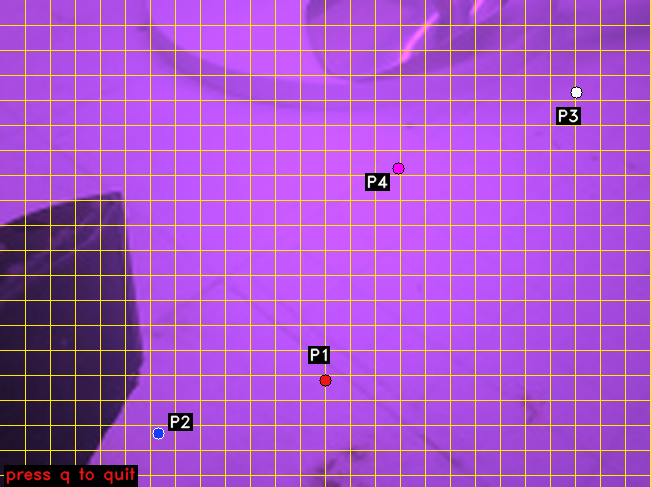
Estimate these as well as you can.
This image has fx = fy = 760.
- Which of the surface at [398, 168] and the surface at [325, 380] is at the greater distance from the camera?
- the surface at [398, 168]
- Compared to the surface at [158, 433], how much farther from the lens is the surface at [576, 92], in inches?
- about 4.1 inches
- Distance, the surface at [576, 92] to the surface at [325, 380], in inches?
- about 7.1 inches
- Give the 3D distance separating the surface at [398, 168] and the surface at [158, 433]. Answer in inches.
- about 5.1 inches
